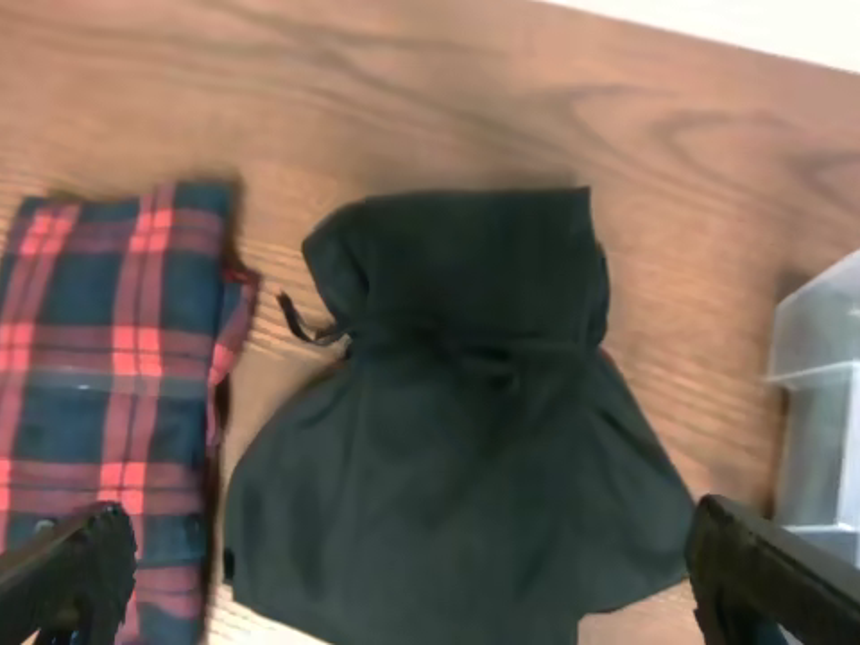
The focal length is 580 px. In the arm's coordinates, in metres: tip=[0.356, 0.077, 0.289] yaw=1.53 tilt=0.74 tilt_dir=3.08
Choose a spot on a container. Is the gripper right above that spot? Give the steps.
Container: pixel (857, 334)
Spot straight below the gripper: (382, 503)
Error right in the image ≈ 0.259 m
Error up in the image ≈ 0.093 m
Image right, in the arm's axes = (cos(yaw), sin(yaw)) = (cos(1.53), sin(1.53)) = (0.041, 0.999)
Image up, in the arm's axes = (-sin(yaw), cos(yaw)) = (-0.999, 0.041)
Move = error right × image right + error up × image up = 0.259 × (0.041, 0.999) + 0.093 × (-0.999, 0.041) = (-0.082, 0.263) m
Goal = tip + move = (0.356, 0.077) + (-0.082, 0.263) = (0.274, 0.340) m
Distance to move = √((-0.082)² + 0.263²) = 0.275 m
Lined up (within 0.02 m)? 0.275 ≥ 0.02, so no
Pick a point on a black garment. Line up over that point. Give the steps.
Black garment: pixel (459, 504)
Spot straight below the gripper: (382, 503)
Error right in the image ≈ 0.045 m
Error up in the image ≈ 0.000 m
Image right, in the arm's axes = (cos(yaw), sin(yaw)) = (cos(1.53), sin(1.53)) = (0.041, 0.999)
Image up, in the arm's axes = (-sin(yaw), cos(yaw)) = (-0.999, 0.041)
Move = error right × image right + error up × image up = 0.045 × (0.041, 0.999) + 0.000 × (-0.999, 0.041) = (0.002, 0.045) m
Goal = tip + move = (0.356, 0.077) + (0.002, 0.045) = (0.358, 0.122) m
Distance to move = √(0.002² + 0.045²) = 0.045 m
Lined up to begin with (within 0.02 m)? 0.045 ≥ 0.02, so no
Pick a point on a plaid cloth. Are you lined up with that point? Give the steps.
Plaid cloth: pixel (120, 305)
Spot straight below the gripper: (382, 503)
Error right in the image ≈ -0.163 m
Error up in the image ≈ 0.112 m
Image right, in the arm's axes = (cos(yaw), sin(yaw)) = (cos(1.53), sin(1.53)) = (0.041, 0.999)
Image up, in the arm's axes = (-sin(yaw), cos(yaw)) = (-0.999, 0.041)
Move = error right × image right + error up × image up = -0.163 × (0.041, 0.999) + 0.112 × (-0.999, 0.041) = (-0.119, -0.158) m
Goal = tip + move = (0.356, 0.077) + (-0.119, -0.158) = (0.237, -0.081) m
Distance to move = √((-0.119)² + (-0.158)²) = 0.198 m
Lined up (within 0.02 m)? 0.198 ≥ 0.02, so no
